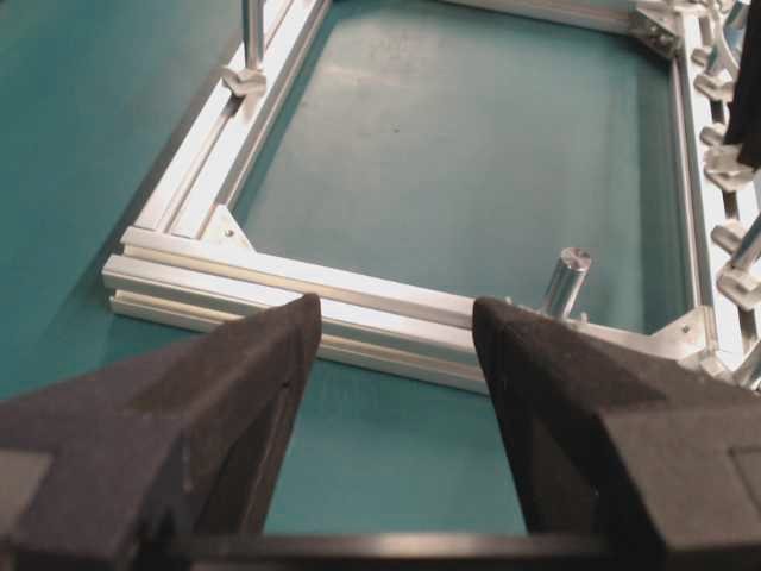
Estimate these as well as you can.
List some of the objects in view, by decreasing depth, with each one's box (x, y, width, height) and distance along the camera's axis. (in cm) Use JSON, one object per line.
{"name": "silver metal rod", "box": [241, 0, 24, 70], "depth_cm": 41.6}
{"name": "silver metal rod", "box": [669, 58, 42, 249], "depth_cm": 38.4}
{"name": "silver metal rod", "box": [730, 215, 31, 56], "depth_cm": 36.1}
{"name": "silver aluminum frame", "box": [103, 0, 652, 393], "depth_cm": 35.2}
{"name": "silver metal rod", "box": [540, 247, 51, 72], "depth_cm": 29.7}

